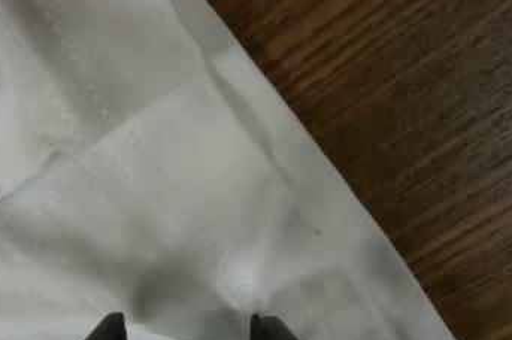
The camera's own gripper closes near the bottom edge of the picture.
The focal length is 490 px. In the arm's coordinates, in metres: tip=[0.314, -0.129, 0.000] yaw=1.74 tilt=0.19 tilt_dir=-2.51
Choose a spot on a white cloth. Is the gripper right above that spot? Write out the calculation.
White cloth: pixel (27, 161)
Going straight down, the gripper lands at: (203, 309)
Gap right in the image: about -0.036 m
Gap up in the image: about 0.032 m
Image right, in the arm's axes = (cos(yaw), sin(yaw)) = (cos(1.74), sin(1.74)) = (-0.168, 0.986)
Image up, in the arm's axes = (-sin(yaw), cos(yaw)) = (-0.986, -0.168)
Move = gap right * image right + gap up * image up = -0.036 * (-0.168, 0.986) + 0.032 * (-0.986, -0.168) = (-0.026, -0.041) m
Goal = tip + move = (0.314, -0.129) + (-0.026, -0.041) = (0.288, -0.170) m
Distance to move = sqrt((-0.026)^2 + (-0.041)^2) = 0.049 m
Lined up (within 0.02 m)? 0.049 >= 0.02, so no
